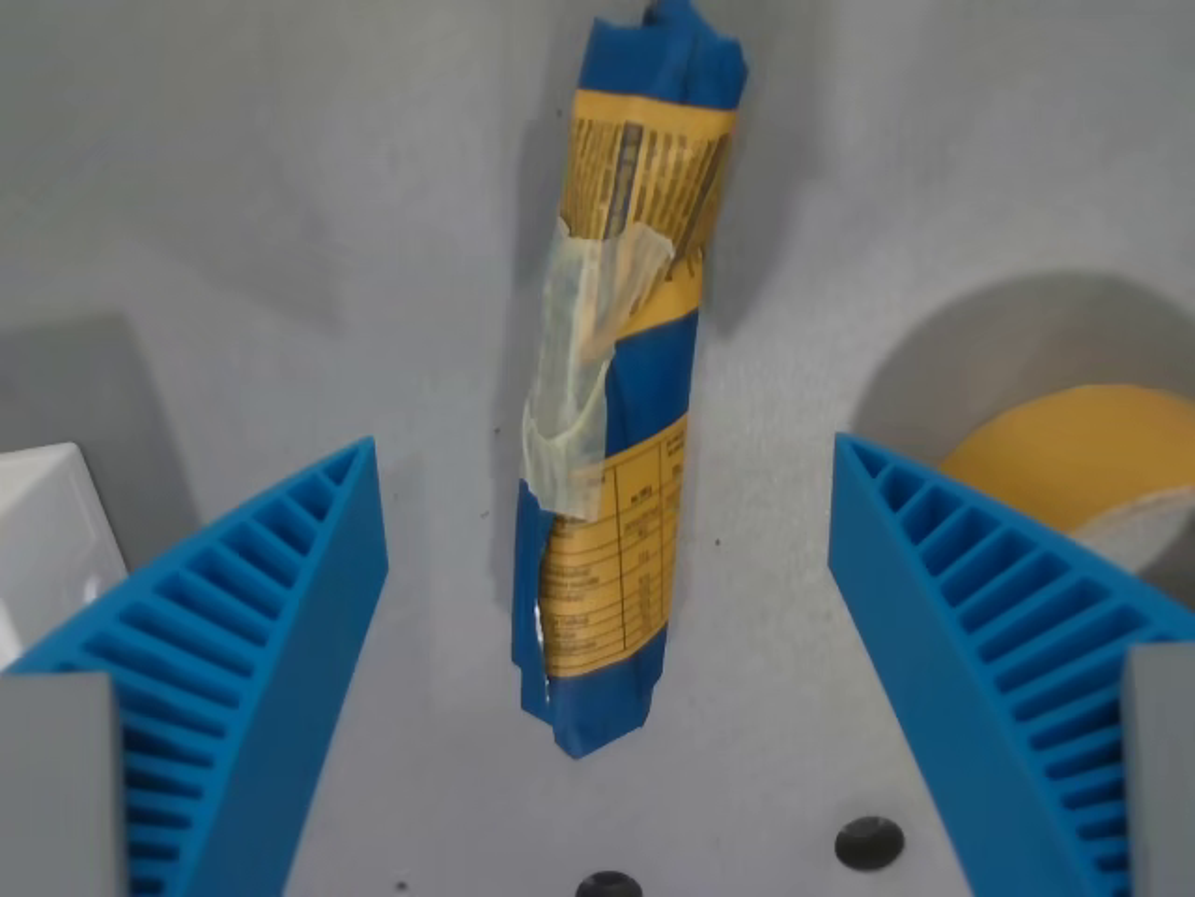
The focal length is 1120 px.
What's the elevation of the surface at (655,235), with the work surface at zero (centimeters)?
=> 3.2 cm.
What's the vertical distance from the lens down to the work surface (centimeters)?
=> 23.4 cm.
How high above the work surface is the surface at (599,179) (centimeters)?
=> 3.2 cm.
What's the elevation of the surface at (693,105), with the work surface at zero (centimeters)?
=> 3.5 cm.
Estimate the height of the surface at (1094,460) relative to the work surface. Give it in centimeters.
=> 3.0 cm.
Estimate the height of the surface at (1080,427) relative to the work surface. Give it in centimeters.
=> 1.6 cm.
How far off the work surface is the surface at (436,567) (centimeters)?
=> 0.0 cm.
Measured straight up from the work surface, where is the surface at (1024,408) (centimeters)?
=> 0.0 cm.
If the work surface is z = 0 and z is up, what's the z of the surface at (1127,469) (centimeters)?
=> 3.6 cm.
